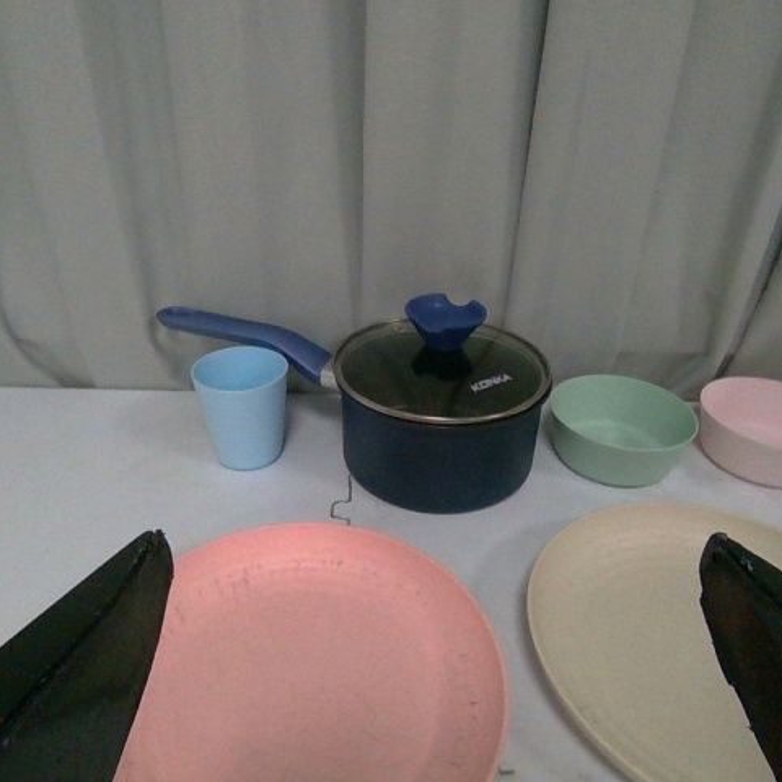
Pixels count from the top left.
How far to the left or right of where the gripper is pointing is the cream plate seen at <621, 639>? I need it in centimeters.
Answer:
Something like 15 centimeters to the right.
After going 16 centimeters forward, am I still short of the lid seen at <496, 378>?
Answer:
yes
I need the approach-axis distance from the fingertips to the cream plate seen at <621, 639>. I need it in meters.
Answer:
Around 0.19 meters to go.
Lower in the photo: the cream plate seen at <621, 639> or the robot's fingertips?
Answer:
The cream plate seen at <621, 639> is lower in the photo.
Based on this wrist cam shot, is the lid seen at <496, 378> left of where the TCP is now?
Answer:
no
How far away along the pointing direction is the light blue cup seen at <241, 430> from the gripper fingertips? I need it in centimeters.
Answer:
36 centimeters.
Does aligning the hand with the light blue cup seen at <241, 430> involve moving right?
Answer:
no
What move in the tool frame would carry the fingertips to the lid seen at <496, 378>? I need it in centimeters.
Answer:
The TCP reaches the lid seen at <496, 378> after a tool-frame translation of 9 centimeters to the right, 16 centimeters down and 35 centimeters forward.
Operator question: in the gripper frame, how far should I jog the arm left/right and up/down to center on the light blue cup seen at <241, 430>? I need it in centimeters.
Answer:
You'd move 10 centimeters to the left and 21 centimeters down.
